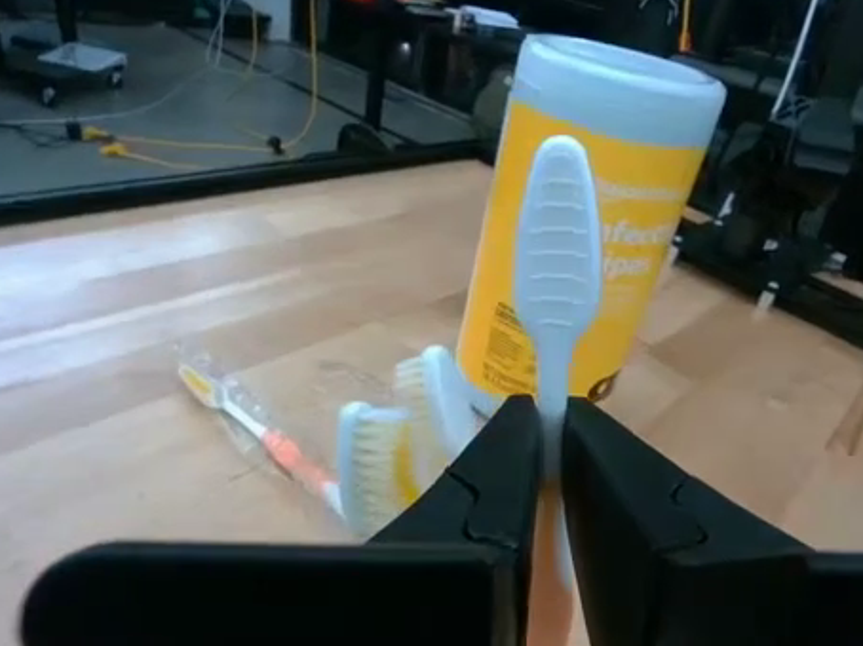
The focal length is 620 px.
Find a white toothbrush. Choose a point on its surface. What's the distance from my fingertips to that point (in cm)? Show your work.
Where the fingertips would meet: pixel (543, 423), depth ≈ 11.0 cm
White toothbrush: pixel (559, 246), depth ≈ 9.7 cm
Forward = object depth - fingertip depth = 9.7 - 11.0 = -1.3 cm
Right of the fingertips ≈ 0.1 cm
Down from the fingertips ≈ -3.0 cm
Straight-line distance = √(forward² + right² + down²) = √((-1.3)² + 0.1² + (-3.0)²) = 3.3 cm
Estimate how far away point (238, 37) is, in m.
4.68
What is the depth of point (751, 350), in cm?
52.7
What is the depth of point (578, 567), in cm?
8.7
